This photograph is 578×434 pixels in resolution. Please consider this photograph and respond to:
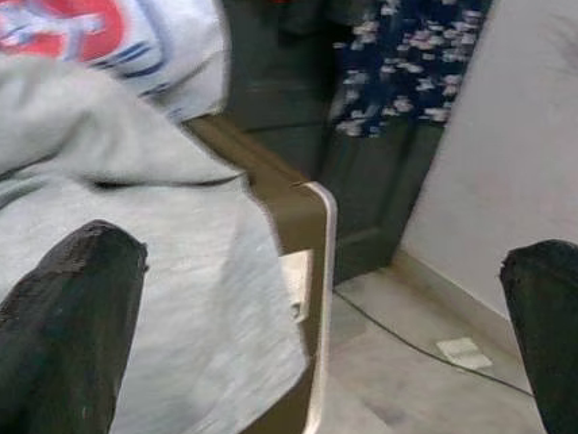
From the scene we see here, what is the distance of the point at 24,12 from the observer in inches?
11.23

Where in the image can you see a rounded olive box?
[289,411]

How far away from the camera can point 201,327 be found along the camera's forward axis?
0.25 m

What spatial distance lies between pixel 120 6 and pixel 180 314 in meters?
0.19

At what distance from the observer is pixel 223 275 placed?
0.842ft

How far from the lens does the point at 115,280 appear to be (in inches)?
3.40

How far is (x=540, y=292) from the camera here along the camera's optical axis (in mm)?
90

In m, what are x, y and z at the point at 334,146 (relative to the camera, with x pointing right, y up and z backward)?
(0.088, 0.138, -1.085)

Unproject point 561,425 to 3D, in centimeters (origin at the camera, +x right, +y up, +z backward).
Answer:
(4.2, -3.2, -8.4)

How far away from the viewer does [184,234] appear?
9.99 inches

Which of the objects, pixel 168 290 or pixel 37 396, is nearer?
pixel 37 396

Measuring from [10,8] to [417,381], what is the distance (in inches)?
41.63

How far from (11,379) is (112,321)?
27 millimetres

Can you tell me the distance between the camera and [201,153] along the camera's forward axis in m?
0.30

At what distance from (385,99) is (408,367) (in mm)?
580

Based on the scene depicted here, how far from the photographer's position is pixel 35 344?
0.205 ft

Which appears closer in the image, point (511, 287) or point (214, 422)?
point (511, 287)

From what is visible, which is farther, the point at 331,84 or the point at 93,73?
the point at 331,84
